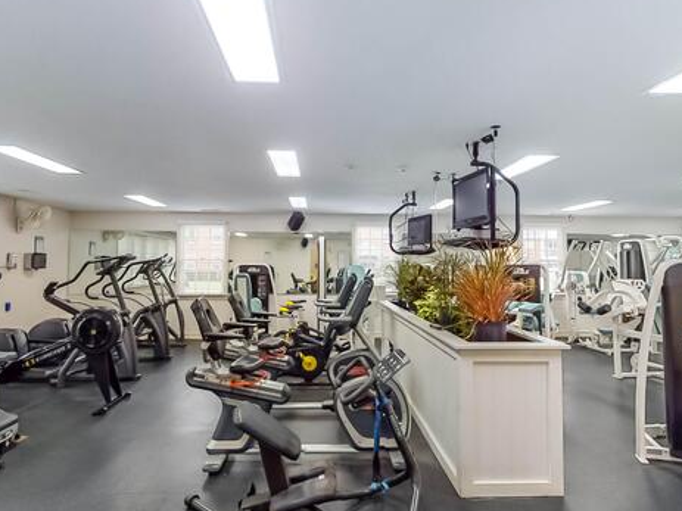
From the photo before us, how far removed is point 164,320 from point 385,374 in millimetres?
4646

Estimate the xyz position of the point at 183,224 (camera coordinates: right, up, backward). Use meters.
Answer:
(-3.18, 0.62, -7.31)

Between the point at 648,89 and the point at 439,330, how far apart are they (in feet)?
6.58

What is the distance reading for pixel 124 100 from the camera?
96.2 inches

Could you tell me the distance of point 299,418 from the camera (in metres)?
3.49

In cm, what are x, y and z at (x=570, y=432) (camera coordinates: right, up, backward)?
(193, -152, -358)

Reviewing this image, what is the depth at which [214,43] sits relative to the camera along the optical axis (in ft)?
6.16

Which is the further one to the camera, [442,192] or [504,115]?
[442,192]

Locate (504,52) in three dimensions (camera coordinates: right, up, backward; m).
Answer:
(0.83, 1.06, -2.18)

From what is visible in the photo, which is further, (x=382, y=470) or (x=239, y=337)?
(x=239, y=337)

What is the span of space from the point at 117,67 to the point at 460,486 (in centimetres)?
320

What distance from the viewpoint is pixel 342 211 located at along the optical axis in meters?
7.53

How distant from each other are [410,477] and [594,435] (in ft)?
7.11

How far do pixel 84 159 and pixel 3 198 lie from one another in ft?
10.1

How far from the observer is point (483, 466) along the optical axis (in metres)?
2.48

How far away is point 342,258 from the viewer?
7.97 meters

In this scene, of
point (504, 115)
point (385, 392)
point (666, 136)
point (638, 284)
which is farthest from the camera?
point (638, 284)

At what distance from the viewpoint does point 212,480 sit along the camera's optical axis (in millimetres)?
2381

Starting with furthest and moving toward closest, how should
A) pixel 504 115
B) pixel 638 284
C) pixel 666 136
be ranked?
pixel 638 284
pixel 666 136
pixel 504 115

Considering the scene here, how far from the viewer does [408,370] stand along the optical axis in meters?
3.79

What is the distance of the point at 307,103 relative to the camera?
2.65 m

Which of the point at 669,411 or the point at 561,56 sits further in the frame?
the point at 669,411

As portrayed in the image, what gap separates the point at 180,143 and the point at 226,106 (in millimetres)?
979
